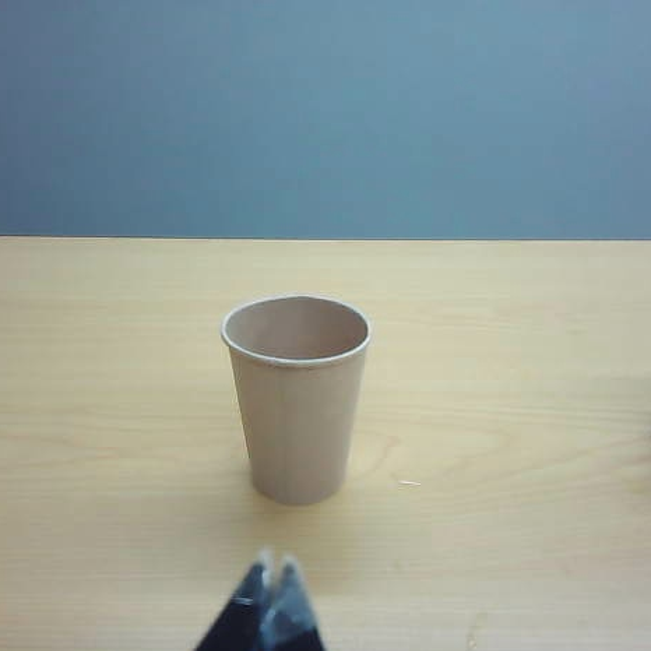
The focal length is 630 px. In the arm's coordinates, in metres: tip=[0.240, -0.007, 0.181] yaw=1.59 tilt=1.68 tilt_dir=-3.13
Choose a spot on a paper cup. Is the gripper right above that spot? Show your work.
Paper cup: at (295, 397)
Going straight down, the gripper lands: below the picture
Error right in the picture ≈ -0.011 m
Error up in the picture ≈ 0.189 m
Picture right, in the arm's axes = (cos(yaw), sin(yaw)) = (cos(1.59), sin(1.59)) = (-0.019, 1.000)
Picture up, in the arm's axes = (-sin(yaw), cos(yaw)) = (-1.000, -0.019)
Move = error right · picture right + error up · picture up = -0.011 · (-0.019, 1.000) + 0.189 · (-1.000, -0.019) = (-0.189, -0.015) m
New position = tip + move = (0.240, -0.007) + (-0.189, -0.015) = (0.051, -0.022) m
Length of the move = √((-0.189)² + (-0.015)²) = 0.190 m
Lined up (within 0.02 m)? 0.190 ≥ 0.02, so no
